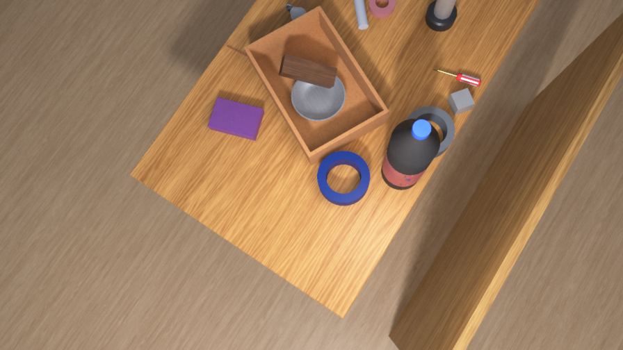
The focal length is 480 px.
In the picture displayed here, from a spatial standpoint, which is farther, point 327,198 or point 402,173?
point 327,198

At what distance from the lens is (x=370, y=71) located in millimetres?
1141

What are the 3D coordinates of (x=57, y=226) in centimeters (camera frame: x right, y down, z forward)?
(-100.6, 20.2, 190.6)

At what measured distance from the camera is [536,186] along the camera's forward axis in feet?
3.31

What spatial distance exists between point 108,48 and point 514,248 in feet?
6.00

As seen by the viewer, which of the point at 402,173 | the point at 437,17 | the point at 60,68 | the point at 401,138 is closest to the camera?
the point at 401,138

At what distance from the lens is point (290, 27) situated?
3.627ft

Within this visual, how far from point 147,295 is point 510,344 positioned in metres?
1.33

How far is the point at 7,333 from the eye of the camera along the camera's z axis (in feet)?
6.00

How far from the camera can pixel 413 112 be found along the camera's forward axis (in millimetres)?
1062

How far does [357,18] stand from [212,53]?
1020 mm

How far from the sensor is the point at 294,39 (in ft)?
3.82

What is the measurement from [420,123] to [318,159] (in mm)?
344

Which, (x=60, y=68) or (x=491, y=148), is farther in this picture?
(x=60, y=68)

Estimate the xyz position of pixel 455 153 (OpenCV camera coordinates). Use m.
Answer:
(0.556, -0.082, 1.856)

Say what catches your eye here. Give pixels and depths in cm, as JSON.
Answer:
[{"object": "block", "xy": [307, 71], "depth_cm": 106.8}, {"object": "bottle", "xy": [409, 153], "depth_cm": 82.8}, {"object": "screwdriver", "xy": [464, 78], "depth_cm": 110.2}, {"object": "box", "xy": [236, 119], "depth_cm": 110.9}]

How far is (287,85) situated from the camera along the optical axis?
1.15 m

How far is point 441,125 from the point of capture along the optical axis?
1.08m
